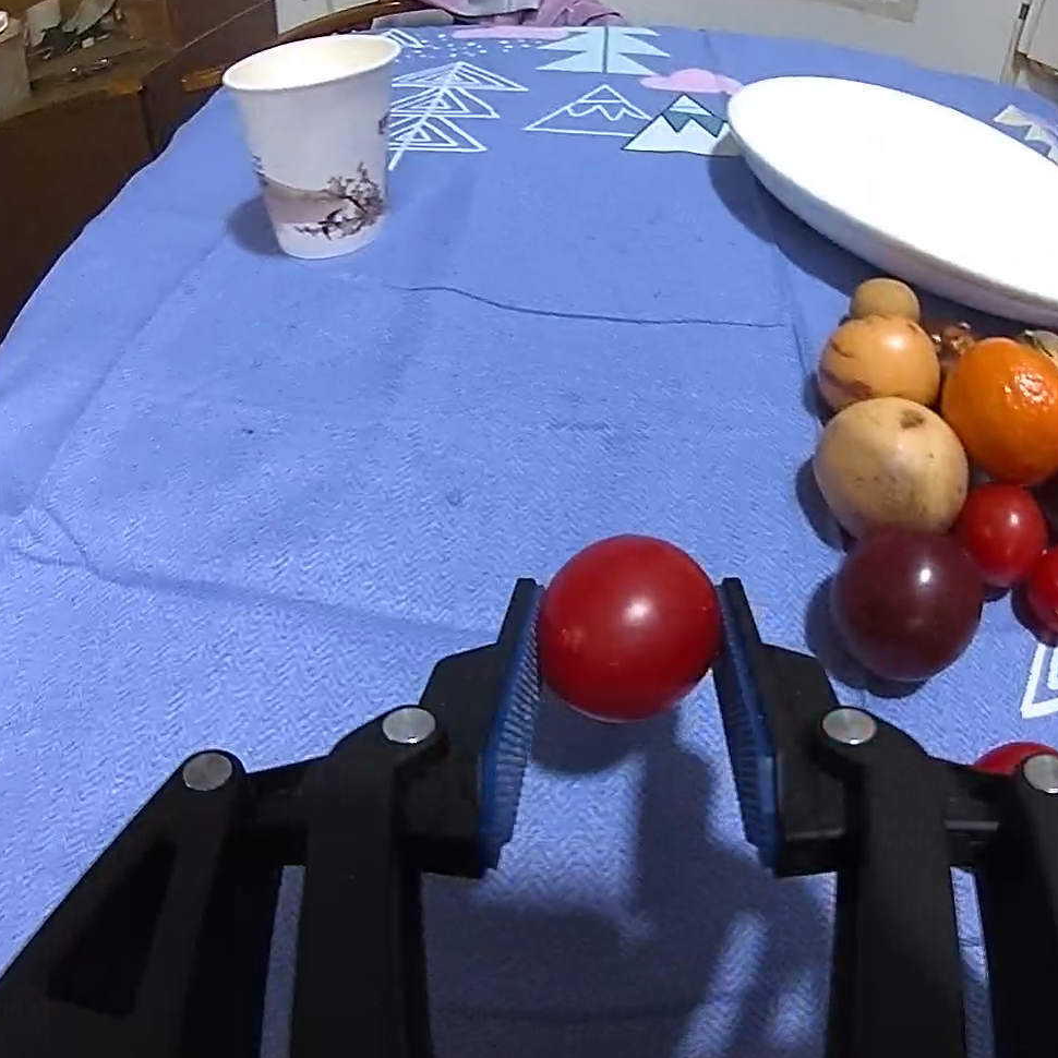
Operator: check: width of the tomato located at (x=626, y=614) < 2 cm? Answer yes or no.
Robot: no
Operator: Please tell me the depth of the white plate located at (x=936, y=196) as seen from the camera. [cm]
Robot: 34.8 cm
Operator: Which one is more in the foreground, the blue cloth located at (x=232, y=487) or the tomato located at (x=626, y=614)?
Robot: the tomato
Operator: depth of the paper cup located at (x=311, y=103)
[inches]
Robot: 8.0 in
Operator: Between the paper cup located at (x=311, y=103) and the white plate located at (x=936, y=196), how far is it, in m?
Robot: 0.331 m
